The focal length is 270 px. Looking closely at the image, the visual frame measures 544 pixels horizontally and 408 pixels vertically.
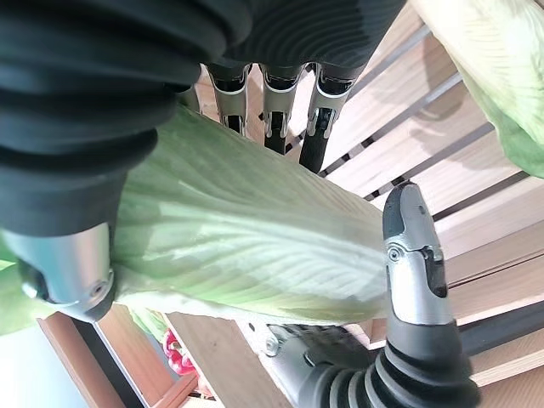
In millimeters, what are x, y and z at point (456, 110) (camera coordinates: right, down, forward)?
(283, -153, 391)

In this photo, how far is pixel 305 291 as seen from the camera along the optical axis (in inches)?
4.92

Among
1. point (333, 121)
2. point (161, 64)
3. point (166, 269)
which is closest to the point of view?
point (161, 64)

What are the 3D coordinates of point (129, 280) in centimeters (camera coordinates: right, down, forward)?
(-4.6, 2.3, 9.8)

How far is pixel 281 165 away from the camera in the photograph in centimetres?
12.0

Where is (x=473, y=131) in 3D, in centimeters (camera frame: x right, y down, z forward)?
(30.6, -12.2, 38.9)

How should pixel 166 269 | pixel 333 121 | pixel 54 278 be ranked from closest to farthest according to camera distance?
pixel 54 278
pixel 166 269
pixel 333 121

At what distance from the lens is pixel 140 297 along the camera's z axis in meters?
0.100

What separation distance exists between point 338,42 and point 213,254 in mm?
81

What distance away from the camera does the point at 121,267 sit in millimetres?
97

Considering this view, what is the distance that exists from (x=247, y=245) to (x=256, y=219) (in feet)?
0.035

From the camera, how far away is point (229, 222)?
0.327 feet

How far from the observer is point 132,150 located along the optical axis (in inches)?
2.55

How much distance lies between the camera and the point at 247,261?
109 mm

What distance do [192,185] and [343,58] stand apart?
0.069 metres

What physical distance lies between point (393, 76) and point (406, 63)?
0.022m

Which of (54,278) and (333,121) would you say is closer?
(54,278)

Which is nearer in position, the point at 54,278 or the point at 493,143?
the point at 54,278

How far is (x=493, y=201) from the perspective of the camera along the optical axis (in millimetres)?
399

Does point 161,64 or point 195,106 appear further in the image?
point 195,106

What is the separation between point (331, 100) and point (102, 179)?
0.108 m

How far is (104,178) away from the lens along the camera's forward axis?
0.064m

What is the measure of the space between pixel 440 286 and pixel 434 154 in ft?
1.221
